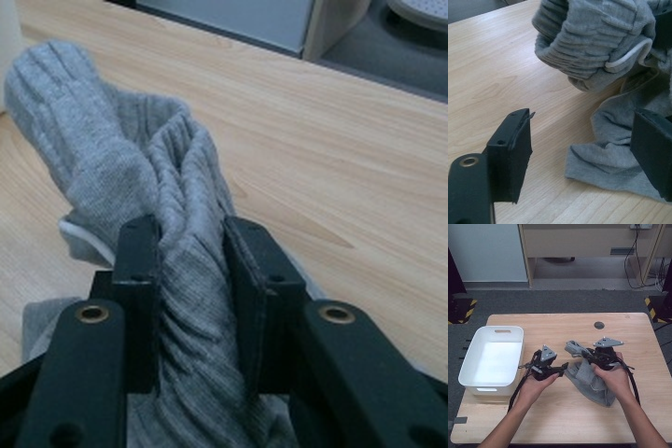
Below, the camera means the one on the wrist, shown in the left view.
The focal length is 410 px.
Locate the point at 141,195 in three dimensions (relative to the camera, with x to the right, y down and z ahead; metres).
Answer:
(-0.022, -0.008, 0.106)

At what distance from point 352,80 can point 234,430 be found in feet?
1.177

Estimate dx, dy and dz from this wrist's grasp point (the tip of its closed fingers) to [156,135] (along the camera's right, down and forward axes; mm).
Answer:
(-12, -36, 22)

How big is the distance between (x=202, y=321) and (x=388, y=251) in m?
0.197

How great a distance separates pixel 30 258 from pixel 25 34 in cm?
30.9

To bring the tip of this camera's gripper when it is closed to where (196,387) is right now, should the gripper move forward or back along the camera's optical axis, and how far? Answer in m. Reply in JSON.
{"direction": "back", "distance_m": 0.028}

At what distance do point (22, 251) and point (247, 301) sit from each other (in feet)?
0.632

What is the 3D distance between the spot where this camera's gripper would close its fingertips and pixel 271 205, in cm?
16.8

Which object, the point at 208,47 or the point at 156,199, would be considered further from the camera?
the point at 208,47

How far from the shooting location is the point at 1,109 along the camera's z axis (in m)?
0.309

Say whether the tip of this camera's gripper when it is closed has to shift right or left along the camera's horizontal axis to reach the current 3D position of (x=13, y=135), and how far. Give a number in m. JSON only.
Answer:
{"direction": "left", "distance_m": 0.156}

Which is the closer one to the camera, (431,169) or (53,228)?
(53,228)

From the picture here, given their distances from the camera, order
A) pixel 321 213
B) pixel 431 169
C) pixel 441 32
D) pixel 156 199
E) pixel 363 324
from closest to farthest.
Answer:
pixel 363 324 < pixel 156 199 < pixel 321 213 < pixel 431 169 < pixel 441 32

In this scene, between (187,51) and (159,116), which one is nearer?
(159,116)

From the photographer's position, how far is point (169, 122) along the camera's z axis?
0.456 ft

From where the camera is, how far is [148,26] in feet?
1.417

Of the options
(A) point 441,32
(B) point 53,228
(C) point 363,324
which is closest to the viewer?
(C) point 363,324

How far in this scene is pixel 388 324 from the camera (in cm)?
22.6

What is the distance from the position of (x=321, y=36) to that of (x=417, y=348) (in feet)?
5.029

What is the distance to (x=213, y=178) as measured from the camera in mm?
132

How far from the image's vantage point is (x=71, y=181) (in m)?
0.110

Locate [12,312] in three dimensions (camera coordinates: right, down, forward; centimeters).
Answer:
(-11.5, 4.9, 20.5)

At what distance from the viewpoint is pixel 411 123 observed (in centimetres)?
34.4

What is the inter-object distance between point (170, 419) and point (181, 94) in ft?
1.025

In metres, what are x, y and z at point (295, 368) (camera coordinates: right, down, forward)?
(0.013, 0.026, 0.077)

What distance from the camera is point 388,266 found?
0.251m

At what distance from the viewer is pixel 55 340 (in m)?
0.058
